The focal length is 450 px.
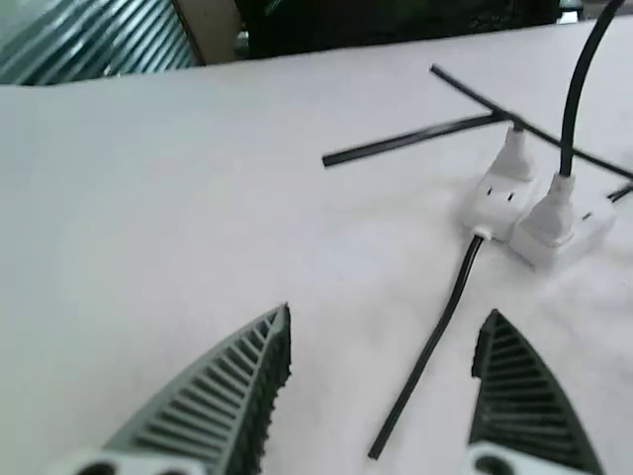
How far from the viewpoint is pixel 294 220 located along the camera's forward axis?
310mm

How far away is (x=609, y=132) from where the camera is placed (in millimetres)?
311

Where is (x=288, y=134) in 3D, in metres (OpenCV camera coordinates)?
(-0.024, -0.089, 0.382)

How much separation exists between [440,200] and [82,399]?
0.24 metres

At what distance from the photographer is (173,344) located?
259mm

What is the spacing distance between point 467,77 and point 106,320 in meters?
0.34

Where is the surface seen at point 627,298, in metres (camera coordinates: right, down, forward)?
(0.158, 0.031, 0.227)

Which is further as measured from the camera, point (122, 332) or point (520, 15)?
point (520, 15)

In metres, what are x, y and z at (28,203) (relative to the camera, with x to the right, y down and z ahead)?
(-0.248, -0.030, 0.385)

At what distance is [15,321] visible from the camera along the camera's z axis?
29.5cm

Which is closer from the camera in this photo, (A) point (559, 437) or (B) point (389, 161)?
(A) point (559, 437)

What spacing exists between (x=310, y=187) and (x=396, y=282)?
0.352 ft

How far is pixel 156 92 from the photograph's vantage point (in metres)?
0.48

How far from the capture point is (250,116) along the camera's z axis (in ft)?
1.36

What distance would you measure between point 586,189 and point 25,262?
0.39 m

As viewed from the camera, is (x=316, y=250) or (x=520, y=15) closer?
(x=316, y=250)

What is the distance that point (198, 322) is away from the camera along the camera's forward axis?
267mm

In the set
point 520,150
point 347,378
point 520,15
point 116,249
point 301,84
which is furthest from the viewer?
point 520,15

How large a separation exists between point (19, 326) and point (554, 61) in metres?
0.46

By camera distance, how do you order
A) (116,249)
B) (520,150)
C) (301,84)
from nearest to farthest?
(520,150) < (116,249) < (301,84)

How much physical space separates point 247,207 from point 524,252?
0.19 m

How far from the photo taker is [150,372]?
0.820 ft

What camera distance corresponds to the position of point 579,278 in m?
0.24
